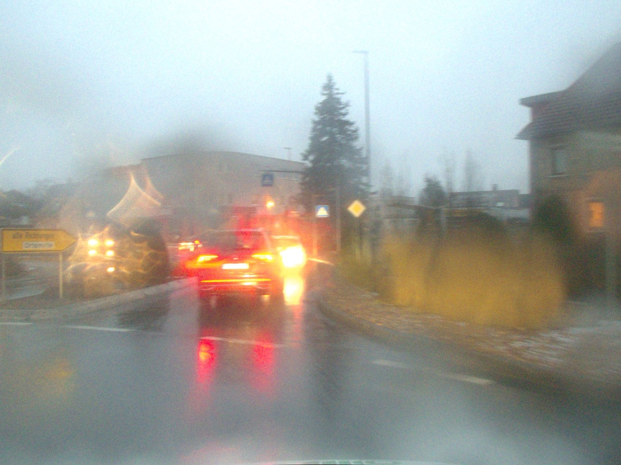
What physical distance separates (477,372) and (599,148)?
409 cm

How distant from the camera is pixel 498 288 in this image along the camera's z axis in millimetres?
9695

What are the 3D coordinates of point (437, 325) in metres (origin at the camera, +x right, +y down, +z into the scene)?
(1.96, 1.36, 9.61)

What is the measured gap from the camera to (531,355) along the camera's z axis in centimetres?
709

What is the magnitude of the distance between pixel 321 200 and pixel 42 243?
30.3m

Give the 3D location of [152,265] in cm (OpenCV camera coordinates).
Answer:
(-469, 93, 1866)

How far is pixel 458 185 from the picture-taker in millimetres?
25466

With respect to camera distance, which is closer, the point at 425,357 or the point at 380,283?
the point at 425,357

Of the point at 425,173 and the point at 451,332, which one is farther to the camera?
the point at 425,173

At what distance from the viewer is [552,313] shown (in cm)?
908

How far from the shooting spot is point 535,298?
905 cm

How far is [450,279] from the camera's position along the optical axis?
1041cm

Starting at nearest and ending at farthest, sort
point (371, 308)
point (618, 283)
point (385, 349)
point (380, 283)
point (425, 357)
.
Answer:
point (425, 357) < point (385, 349) < point (618, 283) < point (371, 308) < point (380, 283)

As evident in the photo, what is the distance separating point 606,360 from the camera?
6.67m

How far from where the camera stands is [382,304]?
12.6m

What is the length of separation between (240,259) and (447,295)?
450cm

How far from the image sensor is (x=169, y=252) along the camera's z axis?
19084mm

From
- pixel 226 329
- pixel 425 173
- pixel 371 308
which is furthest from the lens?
pixel 425 173

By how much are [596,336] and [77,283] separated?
1085 centimetres

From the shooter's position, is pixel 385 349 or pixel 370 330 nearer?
pixel 385 349

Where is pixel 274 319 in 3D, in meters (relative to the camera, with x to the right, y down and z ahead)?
(-0.76, 1.76, 13.22)

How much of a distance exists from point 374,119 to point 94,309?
18.1 m

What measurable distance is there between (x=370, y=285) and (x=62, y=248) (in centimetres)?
732
